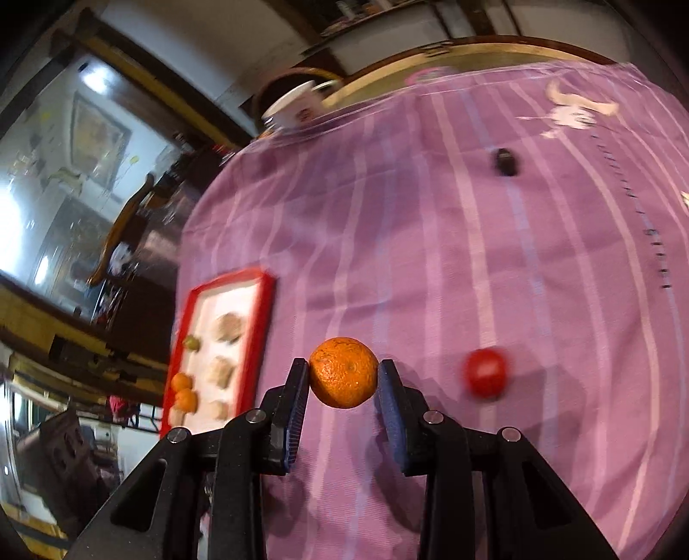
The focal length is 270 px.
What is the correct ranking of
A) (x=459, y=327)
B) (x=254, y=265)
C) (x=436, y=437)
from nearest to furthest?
(x=436, y=437) → (x=459, y=327) → (x=254, y=265)

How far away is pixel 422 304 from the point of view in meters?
0.20

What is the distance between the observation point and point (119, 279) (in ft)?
1.96

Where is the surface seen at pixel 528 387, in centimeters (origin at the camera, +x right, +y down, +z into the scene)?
(12.0, 5.8, 13.1)

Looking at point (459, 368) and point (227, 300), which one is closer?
point (459, 368)

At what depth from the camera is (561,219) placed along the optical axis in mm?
150

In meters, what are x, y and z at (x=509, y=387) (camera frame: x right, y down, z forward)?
(0.109, 0.059, 0.138)

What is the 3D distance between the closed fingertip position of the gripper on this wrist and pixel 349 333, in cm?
9.4

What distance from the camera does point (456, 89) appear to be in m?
0.27

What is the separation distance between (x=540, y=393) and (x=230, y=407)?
0.30 meters

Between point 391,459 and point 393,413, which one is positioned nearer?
point 393,413

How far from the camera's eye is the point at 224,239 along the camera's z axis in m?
0.41

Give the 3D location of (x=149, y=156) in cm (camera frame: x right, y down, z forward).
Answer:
(-112.2, -82.4, 107.8)

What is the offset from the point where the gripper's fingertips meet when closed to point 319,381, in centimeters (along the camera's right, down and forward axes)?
(-1.0, 0.1, -1.6)

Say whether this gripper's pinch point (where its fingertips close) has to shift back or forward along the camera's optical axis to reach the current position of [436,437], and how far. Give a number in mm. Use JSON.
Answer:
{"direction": "back", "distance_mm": 62}

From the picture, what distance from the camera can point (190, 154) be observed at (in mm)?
1205

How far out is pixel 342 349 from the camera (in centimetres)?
12.0

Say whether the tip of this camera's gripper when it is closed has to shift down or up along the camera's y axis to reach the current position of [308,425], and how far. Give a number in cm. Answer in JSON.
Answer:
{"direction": "down", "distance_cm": 7.5}

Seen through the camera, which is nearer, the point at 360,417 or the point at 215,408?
the point at 360,417

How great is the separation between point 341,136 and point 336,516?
492 mm

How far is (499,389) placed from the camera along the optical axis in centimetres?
12.9

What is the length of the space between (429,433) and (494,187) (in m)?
0.22

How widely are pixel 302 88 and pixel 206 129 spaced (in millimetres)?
1449

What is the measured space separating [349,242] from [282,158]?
0.27 meters

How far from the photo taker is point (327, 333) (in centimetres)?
23.5

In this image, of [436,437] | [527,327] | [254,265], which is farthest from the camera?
[254,265]

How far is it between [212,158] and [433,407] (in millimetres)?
1671
